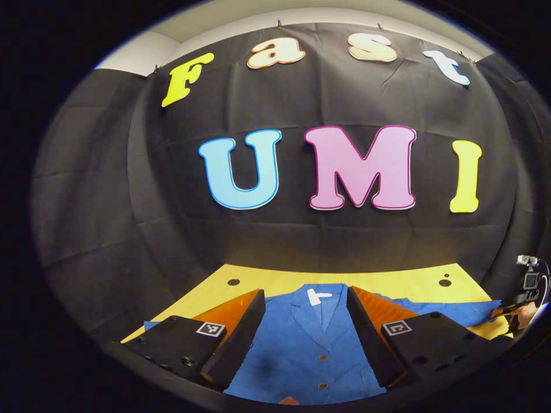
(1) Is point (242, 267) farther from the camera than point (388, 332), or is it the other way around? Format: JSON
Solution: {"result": "point (242, 267)"}
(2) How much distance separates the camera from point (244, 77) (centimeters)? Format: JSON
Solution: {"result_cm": 53.7}
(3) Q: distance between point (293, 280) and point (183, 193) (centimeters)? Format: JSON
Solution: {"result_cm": 61.3}
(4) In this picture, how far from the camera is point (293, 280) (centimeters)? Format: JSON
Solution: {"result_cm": 66.1}
